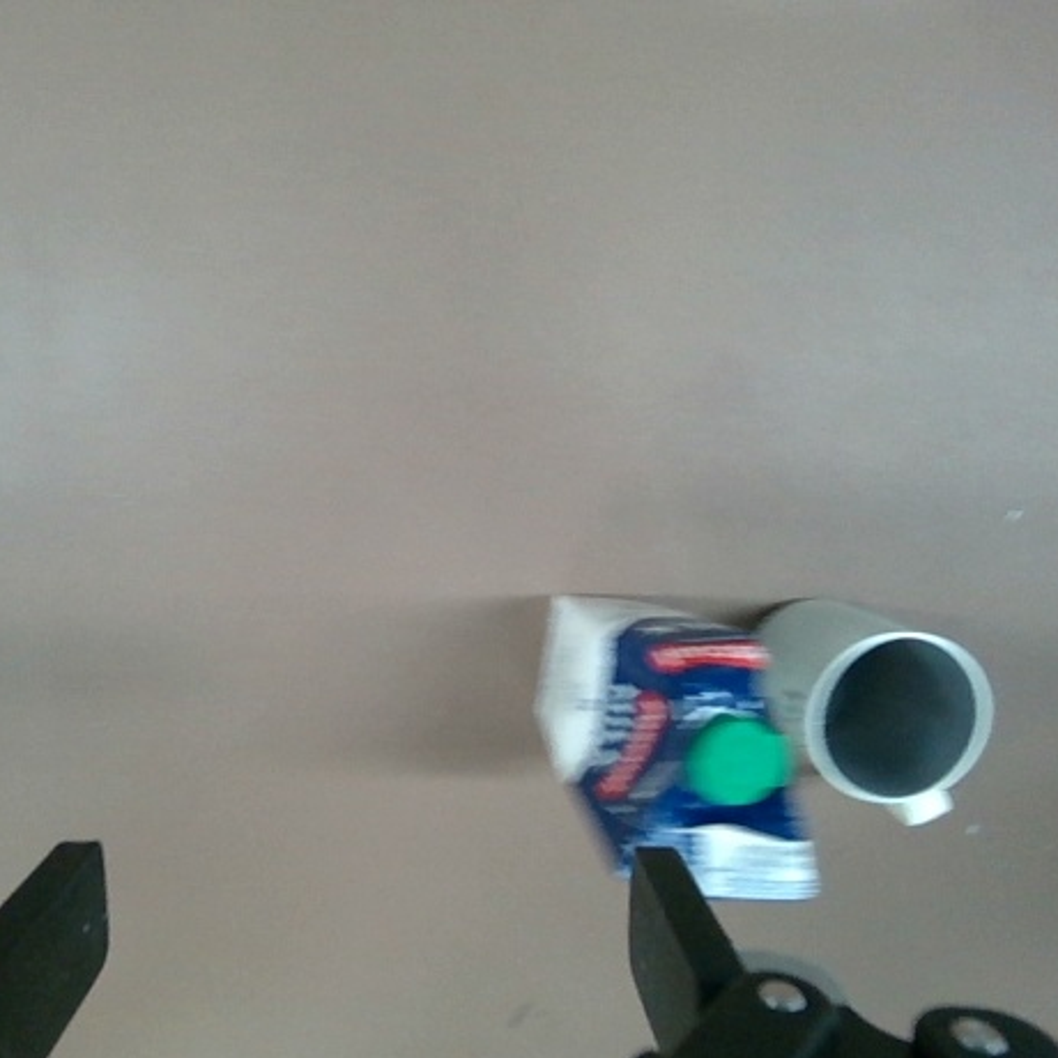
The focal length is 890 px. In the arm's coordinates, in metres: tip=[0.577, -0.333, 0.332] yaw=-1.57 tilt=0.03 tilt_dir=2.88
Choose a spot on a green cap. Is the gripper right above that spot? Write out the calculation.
Green cap: at (734, 757)
Where the gripper would land: (410, 604)
Error right in the image ≈ 0.116 m
Error up in the image ≈ -0.023 m
Image right, in the arm's axes = (cos(yaw), sin(yaw)) = (cos(-1.57), sin(-1.57)) = (0.001, -1.000)
Image up, in the arm's axes = (-sin(yaw), cos(yaw)) = (1.000, 0.001)
Move = error right * image right + error up * image up = 0.116 * (0.001, -1.000) + (-0.023) * (1.000, 0.001) = (-0.023, -0.116) m
Goal = tip + move = (0.577, -0.333) + (-0.023, -0.116) = (0.554, -0.449) m
Length of the move = sqrt((-0.023)^2 + (-0.116)^2) = 0.118 m
Lined up (within 0.02 m)? 0.118 >= 0.02, so no
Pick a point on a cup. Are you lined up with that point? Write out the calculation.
Cup: at (884, 702)
Where the gripper would land: (410, 604)
Error right in the image ≈ 0.256 m
Error up in the image ≈ -0.053 m
Image right, in the arm's axes = (cos(yaw), sin(yaw)) = (cos(-1.57), sin(-1.57)) = (0.001, -1.000)
Image up, in the arm's axes = (-sin(yaw), cos(yaw)) = (1.000, 0.001)
Move = error right * image right + error up * image up = 0.256 * (0.001, -1.000) + (-0.053) * (1.000, 0.001) = (-0.053, -0.256) m
Goal = tip + move = (0.577, -0.333) + (-0.053, -0.256) = (0.524, -0.589) m
Length of the move = sqrt((-0.053)^2 + (-0.256)^2) = 0.261 m
Lined up (within 0.02 m)? 0.261 >= 0.02, so no
